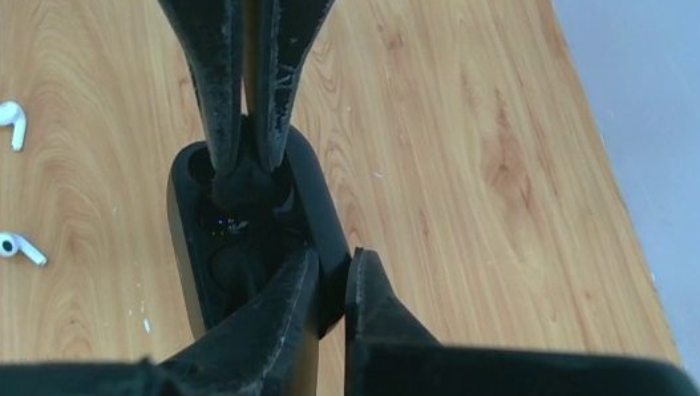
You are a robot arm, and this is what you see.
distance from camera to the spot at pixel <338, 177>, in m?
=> Roughly 0.468 m.
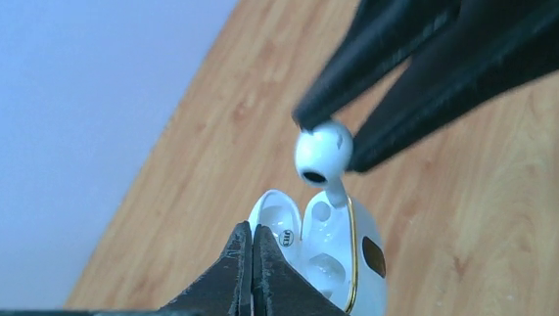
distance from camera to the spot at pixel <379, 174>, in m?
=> Roughly 0.463 m.
